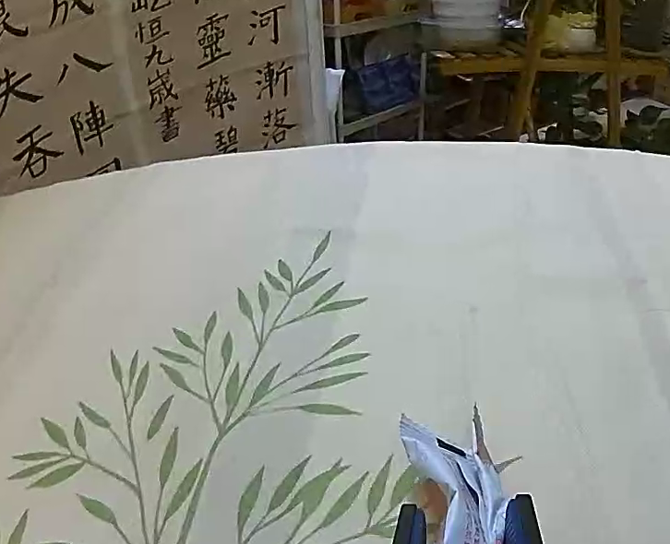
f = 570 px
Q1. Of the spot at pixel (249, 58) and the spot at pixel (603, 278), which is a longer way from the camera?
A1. The spot at pixel (249, 58).

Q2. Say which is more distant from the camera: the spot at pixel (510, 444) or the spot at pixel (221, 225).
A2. The spot at pixel (221, 225).

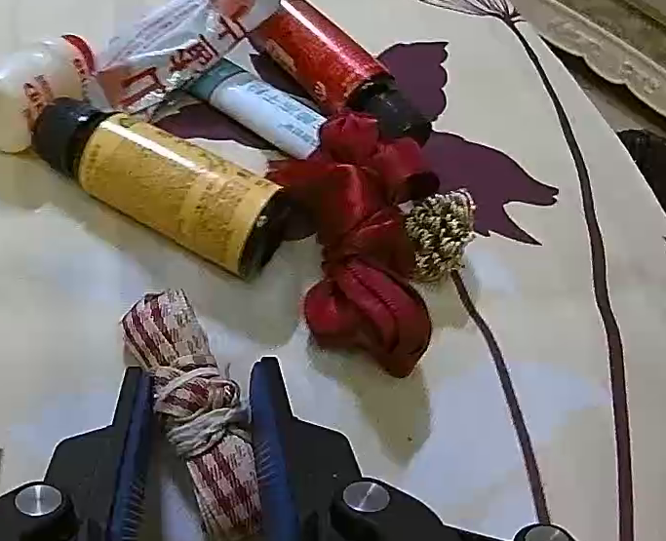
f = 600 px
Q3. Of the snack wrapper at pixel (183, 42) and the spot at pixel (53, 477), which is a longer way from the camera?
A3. The snack wrapper at pixel (183, 42).

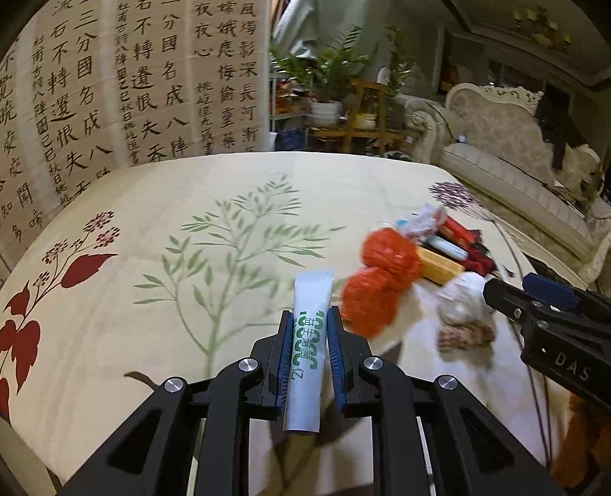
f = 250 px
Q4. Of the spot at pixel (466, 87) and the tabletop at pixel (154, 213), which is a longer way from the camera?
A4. The spot at pixel (466, 87).

